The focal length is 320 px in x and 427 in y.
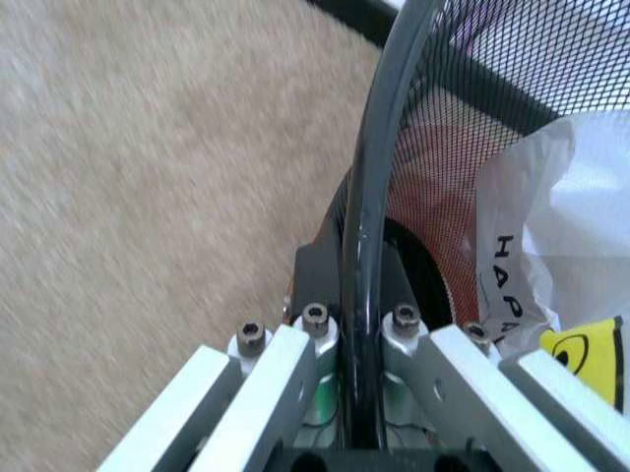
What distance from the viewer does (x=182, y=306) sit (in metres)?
0.342

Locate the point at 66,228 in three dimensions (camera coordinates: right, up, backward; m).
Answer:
(-0.253, 0.007, -0.324)

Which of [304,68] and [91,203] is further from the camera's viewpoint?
[304,68]

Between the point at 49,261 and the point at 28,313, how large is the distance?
41 mm

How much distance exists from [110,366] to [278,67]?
320mm

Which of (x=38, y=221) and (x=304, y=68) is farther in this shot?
(x=304, y=68)

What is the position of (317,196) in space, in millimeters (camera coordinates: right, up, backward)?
(6, 39, -399)

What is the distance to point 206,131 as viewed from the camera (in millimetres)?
375

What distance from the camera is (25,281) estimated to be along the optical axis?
1.017 ft

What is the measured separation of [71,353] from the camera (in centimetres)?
31.1

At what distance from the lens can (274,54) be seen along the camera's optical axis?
412mm

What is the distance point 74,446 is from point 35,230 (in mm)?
164

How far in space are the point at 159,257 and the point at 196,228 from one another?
1.73 inches

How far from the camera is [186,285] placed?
1.135 feet

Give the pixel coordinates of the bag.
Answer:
[551, 226]

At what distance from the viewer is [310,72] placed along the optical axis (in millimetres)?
422

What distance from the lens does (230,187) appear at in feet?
1.224

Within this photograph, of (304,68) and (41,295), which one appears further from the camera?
(304,68)
